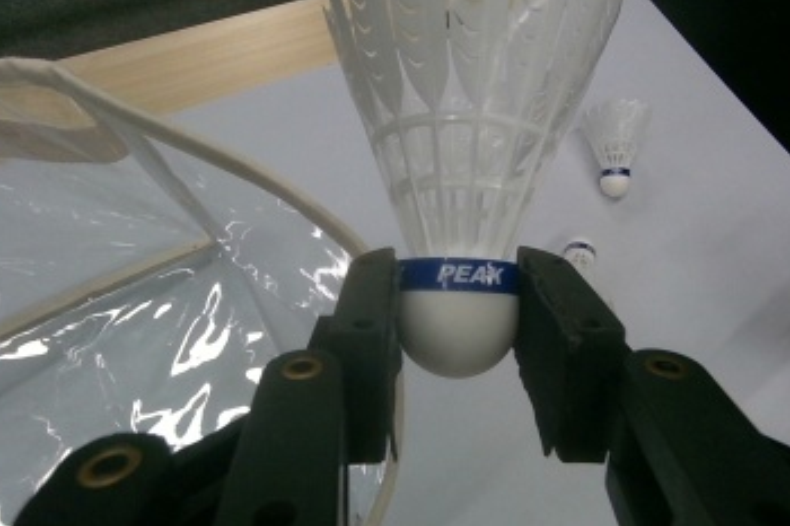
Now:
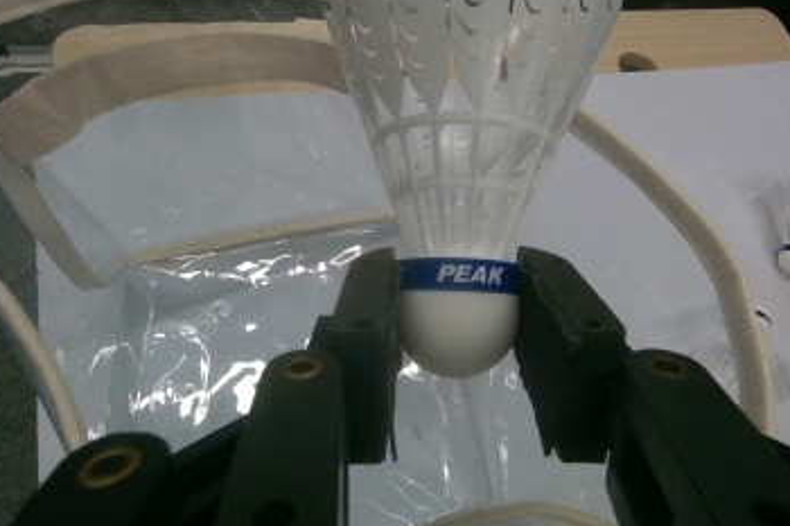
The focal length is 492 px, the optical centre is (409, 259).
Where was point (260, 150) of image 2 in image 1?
[40, 214]
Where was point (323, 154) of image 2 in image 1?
[113, 200]
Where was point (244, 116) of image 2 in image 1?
[13, 181]
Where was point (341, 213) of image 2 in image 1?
[142, 258]
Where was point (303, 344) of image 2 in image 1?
[127, 404]
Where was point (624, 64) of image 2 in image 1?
hidden
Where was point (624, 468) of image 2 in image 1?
on the gripper
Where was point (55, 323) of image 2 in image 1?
out of view
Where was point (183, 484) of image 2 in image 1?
on the gripper
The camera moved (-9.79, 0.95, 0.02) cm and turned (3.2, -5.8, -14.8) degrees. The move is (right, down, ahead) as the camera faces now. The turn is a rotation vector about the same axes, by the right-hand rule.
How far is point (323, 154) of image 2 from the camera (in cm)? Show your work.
Same point in image 1: (113, 200)
Lens distortion: small
Without the rotation = (113, 200) rotated by (-3.2, 5.8, 14.8) degrees = (198, 167)
Shift in x = 198 - 323 = -125 px
Pixels from centre = 198 - 409 = -211 px
Depth = (focal length × move right - pixels from centre × move ahead) / shift = (492 × (-9.79) - (-211) × 0.02) / (-125) = (-4816.68 - (-4.22)) / (-125) = -4812.46 / (-125) = 38.5 cm
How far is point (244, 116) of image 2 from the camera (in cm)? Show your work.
Same point in image 1: (13, 181)
Lens distortion: small
Without the rotation = (13, 181) rotated by (-3.2, 5.8, 14.8) degrees = (119, 129)
Shift in x = 119 - 244 = -125 px
Pixels from centre = 119 - 409 = -290 px
Depth = (focal length × move right - pixels from centre × move ahead) / shift = (492 × (-9.79) - (-290) × 0.02) / (-125) = (-4816.68 - (-5.8)) / (-125) = -4810.88 / (-125) = 38.5 cm
